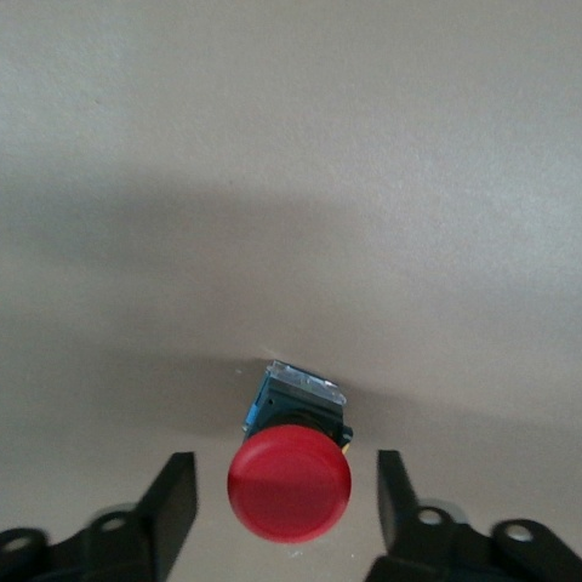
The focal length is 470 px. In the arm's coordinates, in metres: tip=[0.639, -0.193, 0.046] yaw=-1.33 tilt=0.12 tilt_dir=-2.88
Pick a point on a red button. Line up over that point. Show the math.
Red button: pixel (289, 483)
Spot straight below the gripper: (287, 473)
Offset right in the image ≈ 0.002 m
Offset up in the image ≈ 0.003 m
Image right, in the arm's axes = (cos(yaw), sin(yaw)) = (cos(-1.33), sin(-1.33)) = (0.238, -0.971)
Image up, in the arm's axes = (-sin(yaw), cos(yaw)) = (0.971, 0.238)
Move = offset right * image right + offset up * image up = 0.002 * (0.238, -0.971) + 0.003 * (0.971, 0.238) = (0.003, -0.001) m
New position = tip + move = (0.639, -0.193) + (0.003, -0.001) = (0.642, -0.194) m
Distance to move = sqrt(0.003^2 + (-0.001)^2) = 0.003 m
Already lined up (within 0.02 m)? 0.003 < 0.02, so yes
